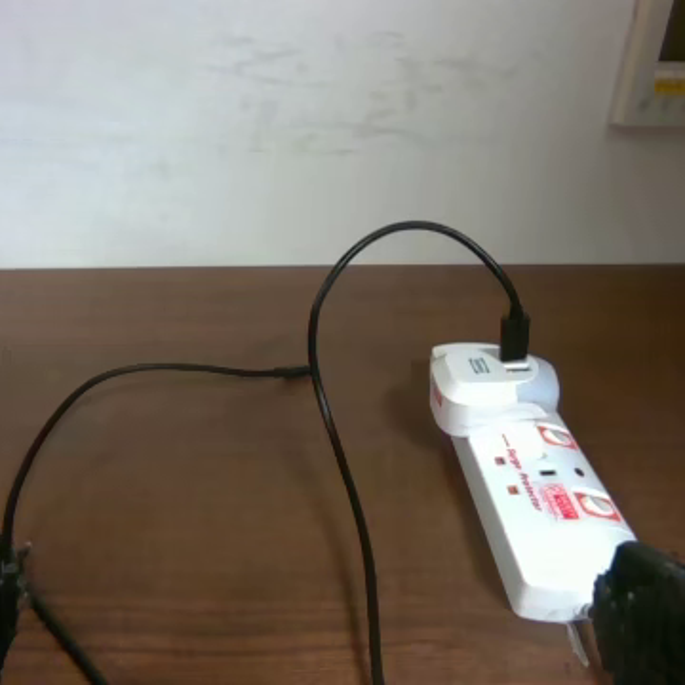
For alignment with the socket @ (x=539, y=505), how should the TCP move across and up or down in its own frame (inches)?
The in-plane displacement from the gripper axis to the socket @ (x=539, y=505) amounts to 4.3 inches to the right and 5.0 inches down.
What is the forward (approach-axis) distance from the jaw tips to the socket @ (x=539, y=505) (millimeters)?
169 millimeters more.
